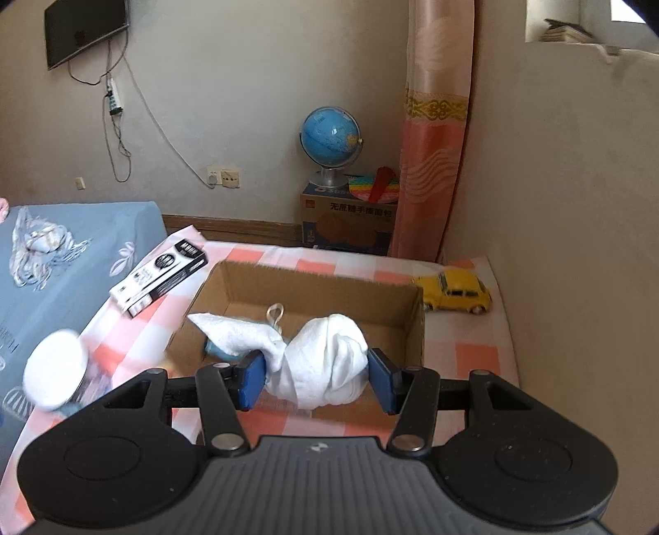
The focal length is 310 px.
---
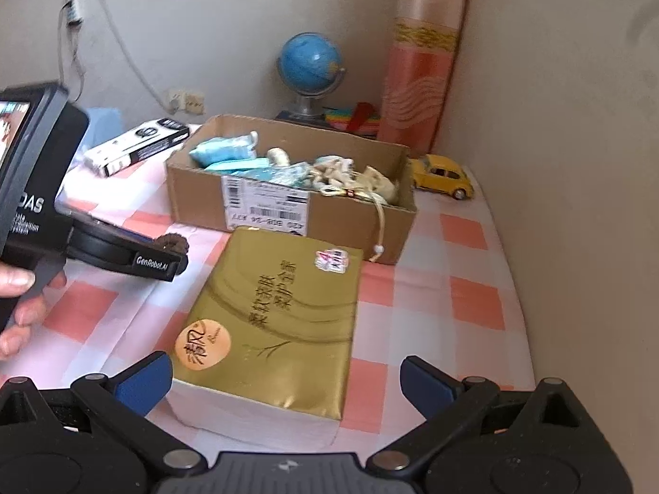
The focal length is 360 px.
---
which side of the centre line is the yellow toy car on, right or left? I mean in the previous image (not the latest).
right
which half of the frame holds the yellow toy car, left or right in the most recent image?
right
